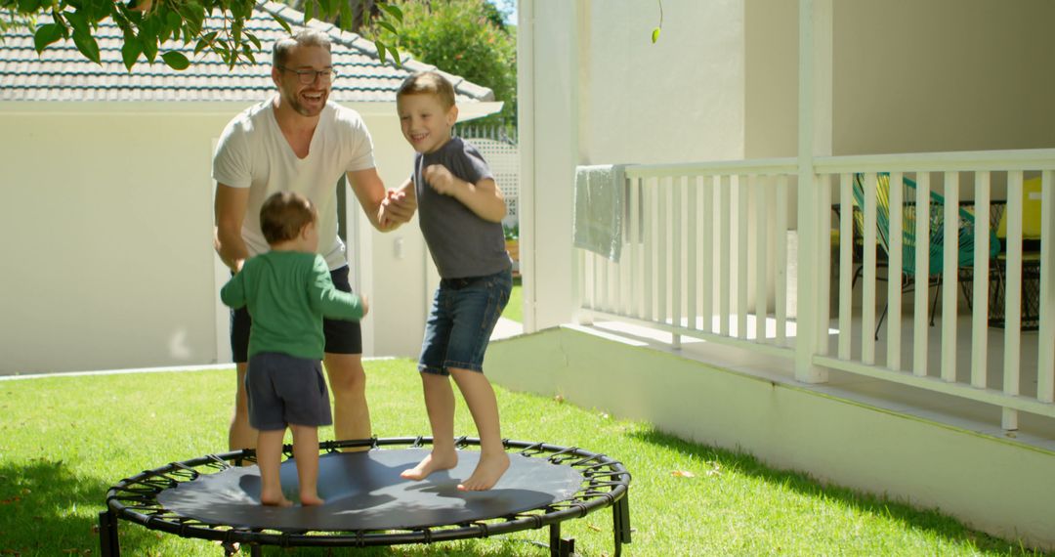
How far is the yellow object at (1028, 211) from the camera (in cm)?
735.5
